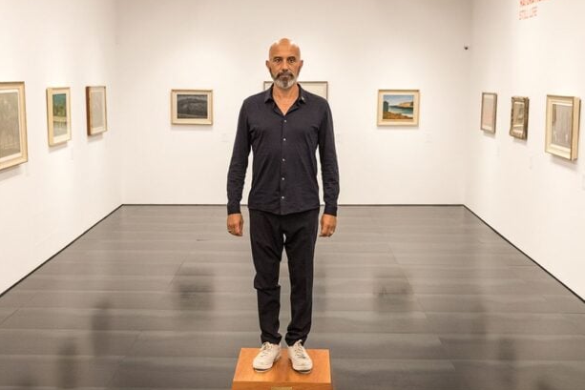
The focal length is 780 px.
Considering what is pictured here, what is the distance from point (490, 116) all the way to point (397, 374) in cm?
785

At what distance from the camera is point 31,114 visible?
9.61m

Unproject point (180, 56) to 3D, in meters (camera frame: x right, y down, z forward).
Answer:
(-2.09, -2.59, 14.59)

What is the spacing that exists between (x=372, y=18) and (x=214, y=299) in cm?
811

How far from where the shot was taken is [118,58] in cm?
1457

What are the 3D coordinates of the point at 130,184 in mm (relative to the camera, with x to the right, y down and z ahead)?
(-3108, -201, 14881)

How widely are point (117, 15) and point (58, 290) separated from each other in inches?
288

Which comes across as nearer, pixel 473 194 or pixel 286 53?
pixel 286 53

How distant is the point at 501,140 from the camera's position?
12431mm

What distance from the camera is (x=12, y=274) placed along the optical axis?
878cm

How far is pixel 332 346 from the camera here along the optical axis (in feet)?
22.4

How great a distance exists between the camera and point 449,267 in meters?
9.82

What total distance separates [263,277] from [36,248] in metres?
5.39

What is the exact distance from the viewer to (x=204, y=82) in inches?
579

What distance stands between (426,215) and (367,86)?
2.80m

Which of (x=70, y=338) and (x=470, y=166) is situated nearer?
(x=70, y=338)

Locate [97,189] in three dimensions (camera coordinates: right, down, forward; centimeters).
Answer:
(-325, -10, 1297)

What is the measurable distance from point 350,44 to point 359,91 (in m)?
0.89

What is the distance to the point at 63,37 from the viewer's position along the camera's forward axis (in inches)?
433

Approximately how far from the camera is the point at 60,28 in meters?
10.9

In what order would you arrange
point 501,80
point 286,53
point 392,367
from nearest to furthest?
point 286,53 → point 392,367 → point 501,80

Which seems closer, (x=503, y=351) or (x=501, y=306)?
(x=503, y=351)

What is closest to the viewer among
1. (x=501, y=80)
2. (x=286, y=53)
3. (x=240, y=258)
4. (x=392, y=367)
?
(x=286, y=53)
